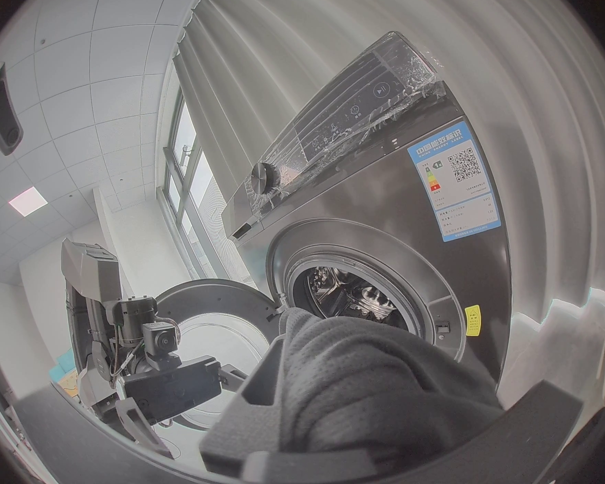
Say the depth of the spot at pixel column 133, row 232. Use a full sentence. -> The camera sees the spot at pixel column 133, row 232 at a depth of 272.9 cm.
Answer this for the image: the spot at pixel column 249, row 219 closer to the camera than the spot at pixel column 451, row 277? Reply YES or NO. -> NO
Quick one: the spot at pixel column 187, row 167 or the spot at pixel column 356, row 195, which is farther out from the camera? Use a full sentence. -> Of the spot at pixel column 356, row 195 and the spot at pixel column 187, row 167, the camera is farther from the spot at pixel column 187, row 167.
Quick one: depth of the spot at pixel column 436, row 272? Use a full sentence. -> From the viewpoint of this photo, the spot at pixel column 436, row 272 is 18.7 cm away.
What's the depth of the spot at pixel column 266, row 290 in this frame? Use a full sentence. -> The spot at pixel column 266, row 290 is at a depth of 51.6 cm.
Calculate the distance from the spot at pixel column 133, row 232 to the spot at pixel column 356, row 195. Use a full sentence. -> The direct distance between the spot at pixel column 133, row 232 and the spot at pixel column 356, row 195 works out to 429.7 cm.
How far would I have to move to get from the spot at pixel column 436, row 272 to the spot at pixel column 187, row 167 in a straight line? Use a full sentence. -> The direct distance between the spot at pixel column 436, row 272 and the spot at pixel column 187, row 167 works out to 279.4 cm.
